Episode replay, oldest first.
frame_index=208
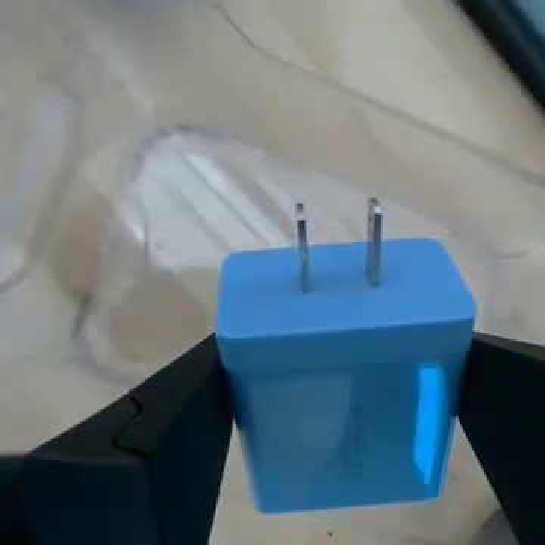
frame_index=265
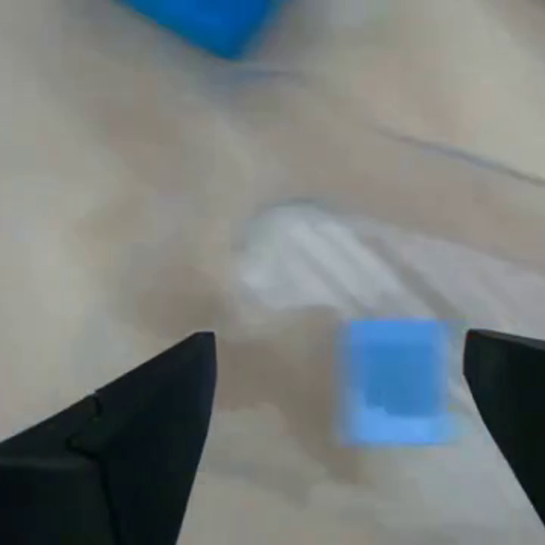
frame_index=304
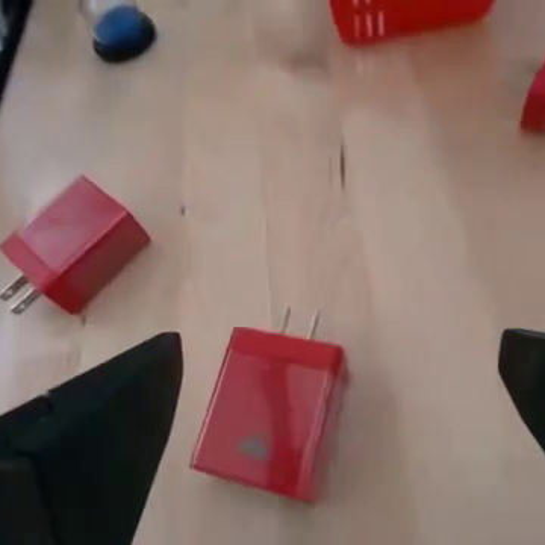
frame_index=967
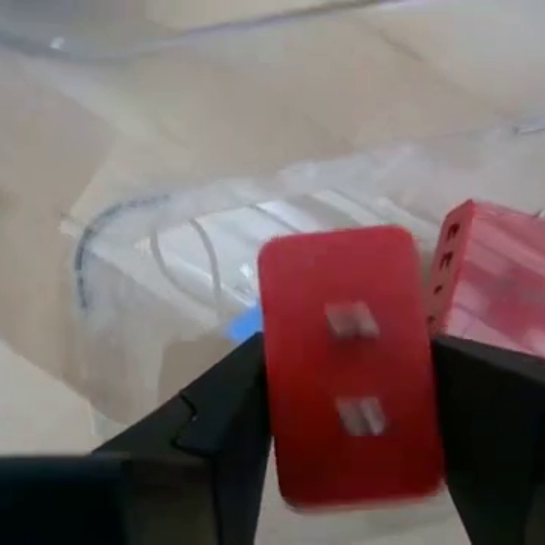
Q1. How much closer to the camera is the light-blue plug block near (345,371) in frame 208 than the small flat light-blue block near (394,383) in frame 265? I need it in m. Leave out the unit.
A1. 0.144

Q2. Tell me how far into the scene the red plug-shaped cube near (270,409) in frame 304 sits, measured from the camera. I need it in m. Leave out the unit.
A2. 0.177

